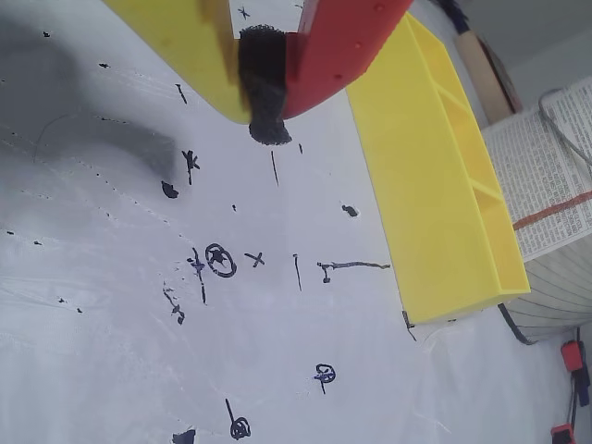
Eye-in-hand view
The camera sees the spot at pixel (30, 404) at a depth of 0.10 meters.
